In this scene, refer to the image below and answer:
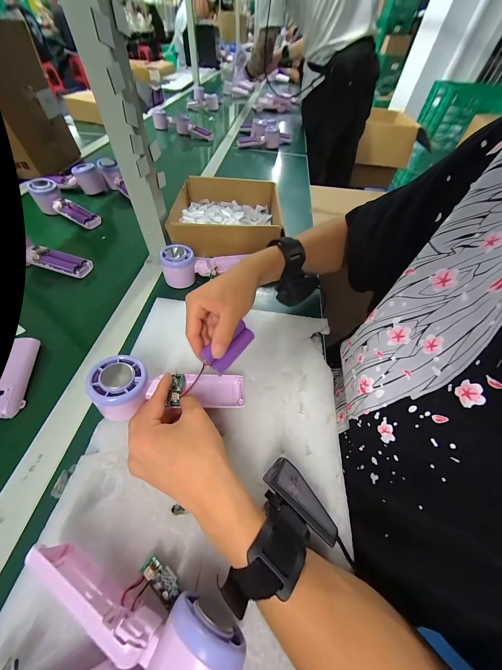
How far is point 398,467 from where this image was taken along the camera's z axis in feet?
0.628

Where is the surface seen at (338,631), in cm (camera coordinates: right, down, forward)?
(5.7, 19.1, 14.7)

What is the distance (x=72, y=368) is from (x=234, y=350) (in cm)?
75.9

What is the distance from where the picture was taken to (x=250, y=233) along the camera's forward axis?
413 mm

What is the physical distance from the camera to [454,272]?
0.176m

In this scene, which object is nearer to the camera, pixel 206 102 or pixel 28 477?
pixel 28 477

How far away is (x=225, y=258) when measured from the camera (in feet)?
1.416

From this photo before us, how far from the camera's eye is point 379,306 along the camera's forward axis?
22.5cm

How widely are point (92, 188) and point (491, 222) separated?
2.602 feet

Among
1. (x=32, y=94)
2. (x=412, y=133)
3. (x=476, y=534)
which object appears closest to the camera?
(x=476, y=534)

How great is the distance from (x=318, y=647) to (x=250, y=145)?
1140 mm

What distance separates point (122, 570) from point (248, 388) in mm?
197

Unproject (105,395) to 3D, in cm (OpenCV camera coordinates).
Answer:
(-14.4, 6.0, 22.5)

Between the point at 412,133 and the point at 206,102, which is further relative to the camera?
the point at 412,133

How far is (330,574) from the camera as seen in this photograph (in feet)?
0.565

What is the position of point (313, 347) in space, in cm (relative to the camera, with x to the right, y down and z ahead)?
(9.3, 1.9, 34.0)

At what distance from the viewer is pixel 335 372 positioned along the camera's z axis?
1.148 ft

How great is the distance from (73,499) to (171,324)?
0.219 m

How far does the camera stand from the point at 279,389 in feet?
0.983

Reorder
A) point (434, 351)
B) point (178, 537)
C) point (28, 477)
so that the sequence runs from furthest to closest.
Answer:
1. point (28, 477)
2. point (178, 537)
3. point (434, 351)

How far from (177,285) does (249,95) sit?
1767 mm

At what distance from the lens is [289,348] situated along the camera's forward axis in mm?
338

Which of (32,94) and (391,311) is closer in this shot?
(391,311)
